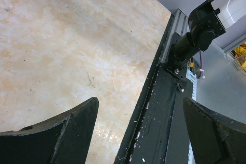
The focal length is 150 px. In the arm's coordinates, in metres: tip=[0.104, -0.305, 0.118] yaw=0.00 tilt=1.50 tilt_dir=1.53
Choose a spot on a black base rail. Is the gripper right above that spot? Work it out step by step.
Black base rail: at (164, 119)
Going straight down, the gripper lands at: (105, 130)
Gap right in the image ~ 0.119 m
Gap up in the image ~ 0.041 m
Image right, in the arm's axes = (cos(yaw), sin(yaw)) = (cos(0.00), sin(0.00)) = (1.000, 0.000)
Image up, in the arm's axes = (-sin(yaw), cos(yaw)) = (0.000, 1.000)
Move = gap right * image right + gap up * image up = 0.119 * (1.000, 0.000) + 0.041 * (0.000, 1.000) = (0.119, 0.041) m
Target = tip + move = (0.104, -0.305) + (0.119, 0.041) = (0.223, -0.264) m
Distance to move = sqrt(0.119**2 + 0.041**2) = 0.126 m
Lined up (within 0.02 m)? 0.126 >= 0.02, so no
